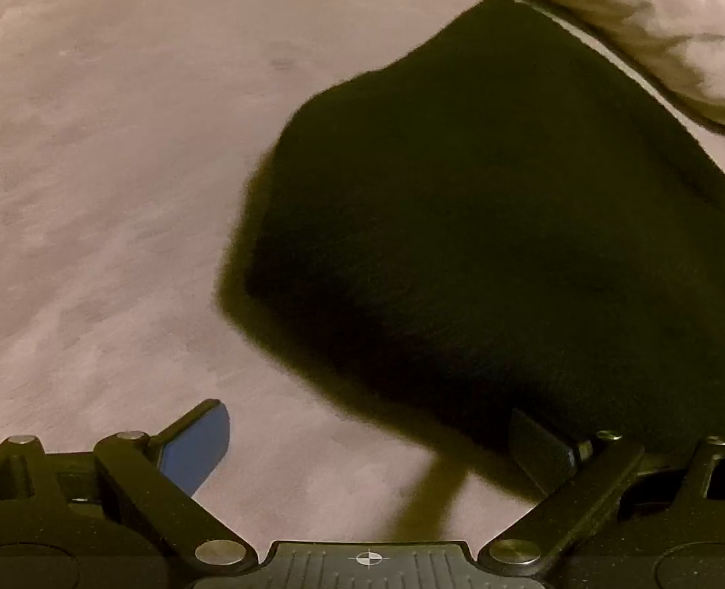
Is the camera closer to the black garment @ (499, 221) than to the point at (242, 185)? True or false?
True.
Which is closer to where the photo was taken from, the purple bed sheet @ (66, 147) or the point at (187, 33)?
The purple bed sheet @ (66, 147).
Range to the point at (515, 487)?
167 mm.
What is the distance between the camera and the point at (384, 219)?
159 mm.
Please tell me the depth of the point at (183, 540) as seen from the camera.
64 mm.
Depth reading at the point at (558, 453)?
108 mm.
